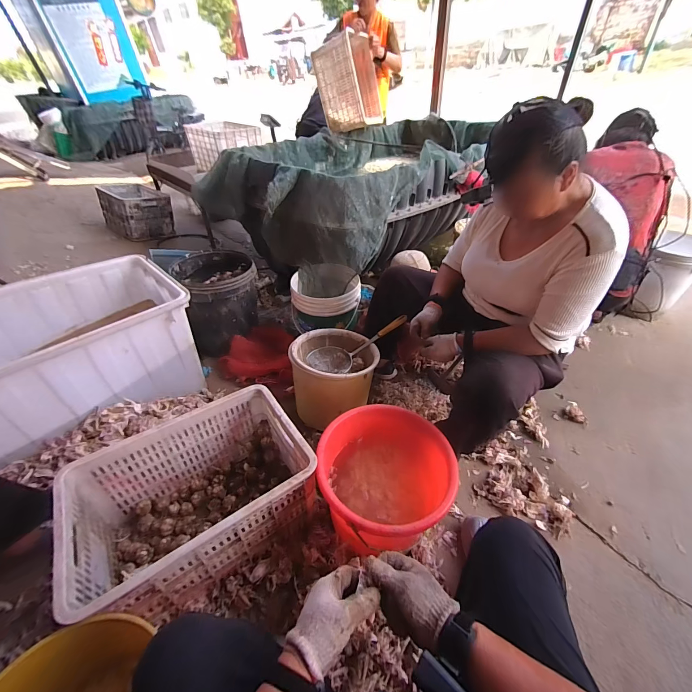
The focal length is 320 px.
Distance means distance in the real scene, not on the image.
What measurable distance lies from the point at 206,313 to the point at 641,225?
5.577 ft

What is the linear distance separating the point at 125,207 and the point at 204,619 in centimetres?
268.7

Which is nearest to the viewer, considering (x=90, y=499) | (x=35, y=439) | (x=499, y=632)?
(x=499, y=632)

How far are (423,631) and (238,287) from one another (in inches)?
49.77

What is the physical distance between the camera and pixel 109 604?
585mm

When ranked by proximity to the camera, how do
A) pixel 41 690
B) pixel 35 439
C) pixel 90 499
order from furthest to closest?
1. pixel 35 439
2. pixel 90 499
3. pixel 41 690

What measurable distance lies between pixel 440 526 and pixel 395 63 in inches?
110.04

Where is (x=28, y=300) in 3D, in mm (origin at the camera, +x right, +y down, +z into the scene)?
(-1152, -165, 1163)

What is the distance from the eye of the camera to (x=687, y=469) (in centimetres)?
112.3

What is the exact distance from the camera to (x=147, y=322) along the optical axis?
1.026 m

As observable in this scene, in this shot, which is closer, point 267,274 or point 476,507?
point 476,507

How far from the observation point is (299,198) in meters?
1.452

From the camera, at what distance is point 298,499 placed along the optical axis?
0.829 m

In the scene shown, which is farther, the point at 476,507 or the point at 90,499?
the point at 476,507

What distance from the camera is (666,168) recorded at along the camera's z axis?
3.773 ft

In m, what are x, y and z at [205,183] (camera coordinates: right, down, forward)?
(-0.821, -0.947, 1.865)

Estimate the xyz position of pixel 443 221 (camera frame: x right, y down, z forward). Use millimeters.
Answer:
(619, -789, 2023)

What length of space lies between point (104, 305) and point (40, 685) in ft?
3.924

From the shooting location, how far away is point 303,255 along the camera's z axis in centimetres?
152.1

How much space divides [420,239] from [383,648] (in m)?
1.833

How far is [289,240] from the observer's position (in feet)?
5.106

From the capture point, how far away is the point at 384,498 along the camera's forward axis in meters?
0.904

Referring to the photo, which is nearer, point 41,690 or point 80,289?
point 41,690
